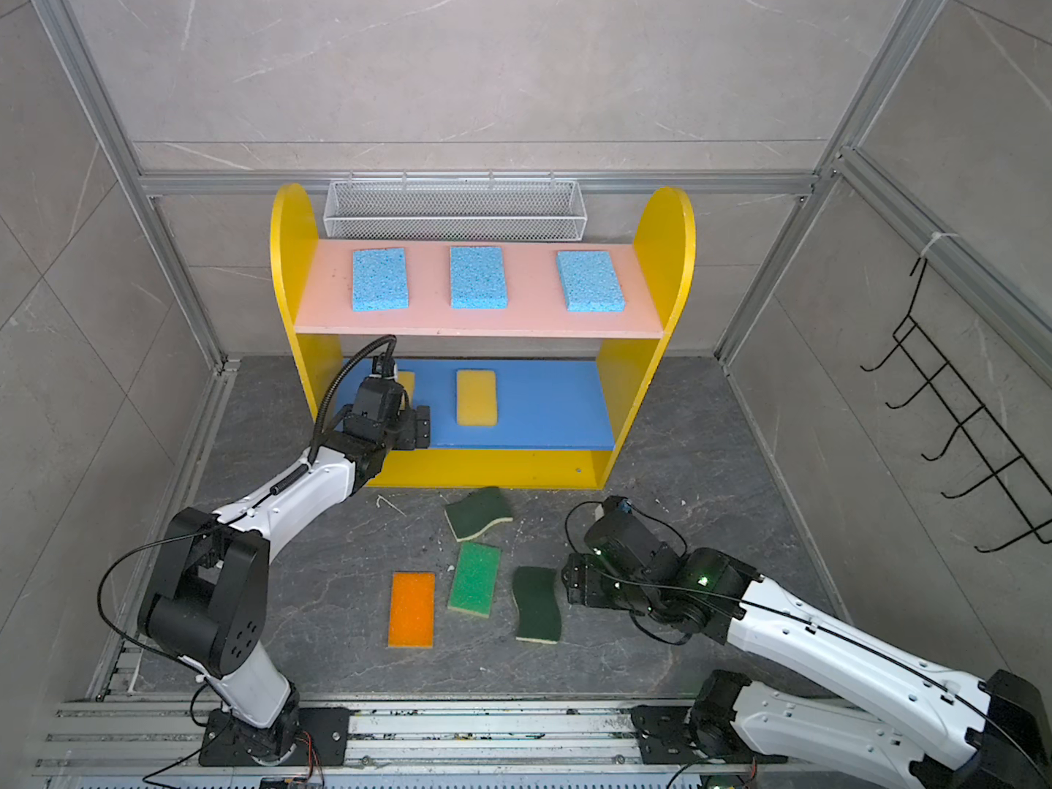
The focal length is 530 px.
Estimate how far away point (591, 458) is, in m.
1.045
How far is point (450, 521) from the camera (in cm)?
95.5
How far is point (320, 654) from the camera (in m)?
0.826
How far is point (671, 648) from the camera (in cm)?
83.0
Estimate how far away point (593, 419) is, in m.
0.940
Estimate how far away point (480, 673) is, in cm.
80.8
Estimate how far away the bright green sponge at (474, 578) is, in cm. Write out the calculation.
Physical span ≈ 11.6 cm
Opposite edges: (467, 613), (482, 543)
Span in the image = √((482 - 467)² + (613 - 543)²) = 72 px
Distance from the camera = focal length · physical span / span in the image = 530 · 11.6 / 72 = 85.4 cm
